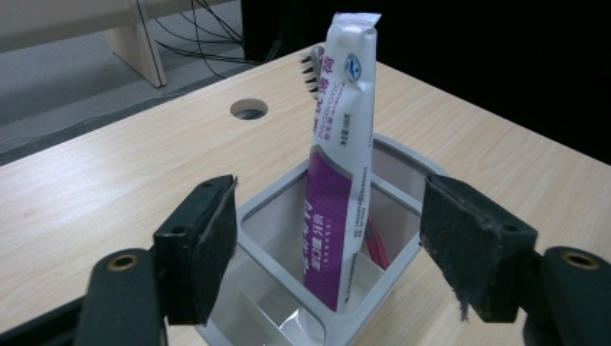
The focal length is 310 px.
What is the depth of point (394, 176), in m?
0.20
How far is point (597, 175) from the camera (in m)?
0.36
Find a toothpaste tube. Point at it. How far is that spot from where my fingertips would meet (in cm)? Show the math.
Where the fingertips would meet: at (332, 193), depth ≈ 11.4 cm
Toothpaste tube: at (342, 139), depth ≈ 15.0 cm
Forward = object depth - fingertip depth = 15.0 - 11.4 = 3.6 cm
Right of the fingertips ≈ 0.8 cm
Down from the fingertips ≈ -2.4 cm
Total distance = √(forward² + right² + down²) = √(3.6² + 0.8² + (-2.4)²) = 4.4 cm
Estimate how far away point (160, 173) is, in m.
0.32
